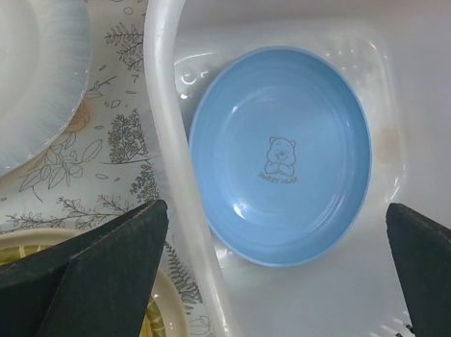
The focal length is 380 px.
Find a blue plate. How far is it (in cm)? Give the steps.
Location: (281, 134)
Opposite edges: (256, 51), (309, 261)
Size in the image = sqrt((309 - 256)^2 + (261 - 51)^2) = 217 px
True size: about 19.9 cm
Depth = focal length * true size / size in the image = 380 * 19.9 / 217 = 34.8 cm
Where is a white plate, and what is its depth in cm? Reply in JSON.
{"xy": [33, 14], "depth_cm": 24.0}
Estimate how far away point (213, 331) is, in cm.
18.6
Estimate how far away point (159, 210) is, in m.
0.141
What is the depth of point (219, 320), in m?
0.184
